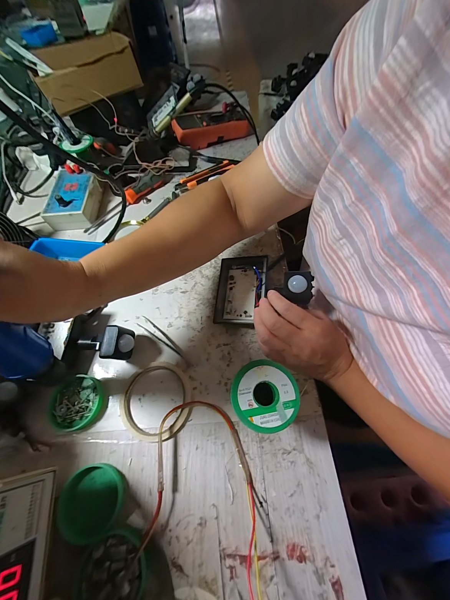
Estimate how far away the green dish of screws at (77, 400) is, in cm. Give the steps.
Edge pixels: (78, 374), (78, 431)
Physical size ≈ 7.4 cm
Size in the image = 431 - 374 = 57 px
Focal length ≈ 220 px
Depth = focal length * physical size / size in the image = 220 * 7.4 / 57 = 28.6 cm
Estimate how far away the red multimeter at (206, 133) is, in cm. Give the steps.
Edge pixels: (174, 135), (249, 123)
Physical size ≈ 18.8 cm
Size in the image = sqrt((249 - 174)^2 + (135 - 123)^2) = 76 px
Depth = focal length * physical size / size in the image = 220 * 18.8 / 76 = 54.4 cm
